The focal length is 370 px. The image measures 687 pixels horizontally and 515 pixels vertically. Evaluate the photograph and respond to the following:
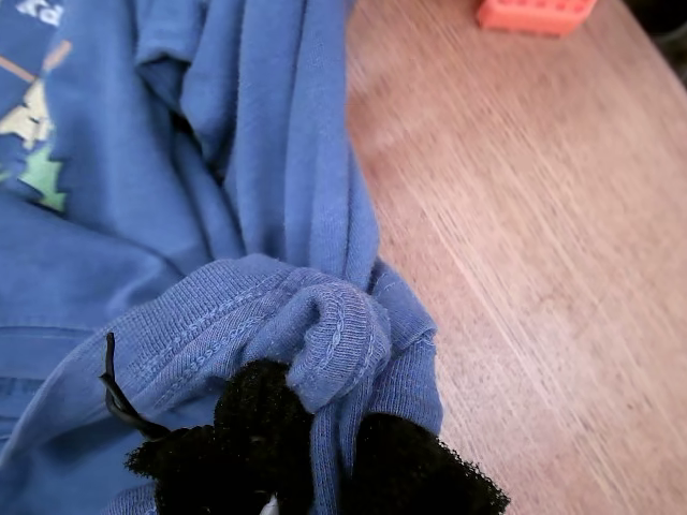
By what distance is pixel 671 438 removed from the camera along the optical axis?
0.19m

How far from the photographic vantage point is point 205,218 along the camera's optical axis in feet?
0.49

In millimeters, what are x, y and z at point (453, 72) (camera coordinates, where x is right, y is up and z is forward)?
(61, 103, 209)

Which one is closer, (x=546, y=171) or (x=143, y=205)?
(x=143, y=205)

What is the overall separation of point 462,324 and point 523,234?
0.06 m

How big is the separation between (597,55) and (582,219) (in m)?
0.10

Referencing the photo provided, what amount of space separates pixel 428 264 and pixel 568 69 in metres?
0.15

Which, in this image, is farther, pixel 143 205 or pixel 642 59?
pixel 642 59

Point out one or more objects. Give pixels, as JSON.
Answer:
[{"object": "fabric", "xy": [248, 215]}]

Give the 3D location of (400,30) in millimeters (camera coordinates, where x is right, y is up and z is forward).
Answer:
(31, 127, 210)

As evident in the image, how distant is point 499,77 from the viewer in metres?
0.21

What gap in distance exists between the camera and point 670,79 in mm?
224

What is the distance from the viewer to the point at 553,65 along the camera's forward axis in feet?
0.71

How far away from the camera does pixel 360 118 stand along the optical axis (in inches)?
7.81

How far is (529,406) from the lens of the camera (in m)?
0.18

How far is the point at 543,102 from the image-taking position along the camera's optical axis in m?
0.21

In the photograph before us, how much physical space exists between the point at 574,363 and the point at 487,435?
0.193 feet
